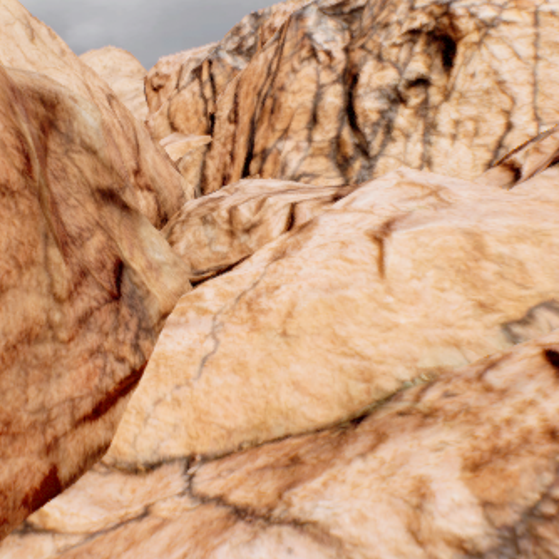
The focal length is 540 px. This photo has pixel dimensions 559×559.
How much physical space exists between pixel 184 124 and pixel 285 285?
3418 cm

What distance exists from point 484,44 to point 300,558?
18.9 m

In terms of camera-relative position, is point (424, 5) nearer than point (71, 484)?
No

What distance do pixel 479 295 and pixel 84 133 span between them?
7.23 meters

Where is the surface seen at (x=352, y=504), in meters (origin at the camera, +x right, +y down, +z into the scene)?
(0.62, 2.09, 5.70)

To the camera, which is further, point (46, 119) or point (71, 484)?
point (46, 119)

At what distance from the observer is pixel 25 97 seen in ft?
25.5

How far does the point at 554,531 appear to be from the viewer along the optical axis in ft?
16.2

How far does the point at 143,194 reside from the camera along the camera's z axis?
43.5 feet

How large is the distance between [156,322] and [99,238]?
178cm

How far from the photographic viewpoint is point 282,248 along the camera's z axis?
10.1 metres

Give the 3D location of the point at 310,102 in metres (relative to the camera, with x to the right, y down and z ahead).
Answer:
(1.24, -7.61, 22.48)

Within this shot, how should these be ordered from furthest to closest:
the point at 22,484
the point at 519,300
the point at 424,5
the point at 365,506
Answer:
1. the point at 424,5
2. the point at 519,300
3. the point at 22,484
4. the point at 365,506

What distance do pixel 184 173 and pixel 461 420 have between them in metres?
27.8

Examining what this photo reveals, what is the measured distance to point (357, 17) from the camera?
2457 centimetres

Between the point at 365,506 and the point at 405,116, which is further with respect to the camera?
the point at 405,116

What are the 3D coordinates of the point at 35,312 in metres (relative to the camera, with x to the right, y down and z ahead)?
(-3.09, 0.41, 6.50)

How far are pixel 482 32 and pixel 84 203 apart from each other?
655 inches

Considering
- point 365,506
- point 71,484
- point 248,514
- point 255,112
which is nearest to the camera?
point 365,506

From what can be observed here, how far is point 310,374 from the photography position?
8.16 m

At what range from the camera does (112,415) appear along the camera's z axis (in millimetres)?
8213

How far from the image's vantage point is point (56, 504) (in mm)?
7418

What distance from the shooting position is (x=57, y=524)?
7203mm
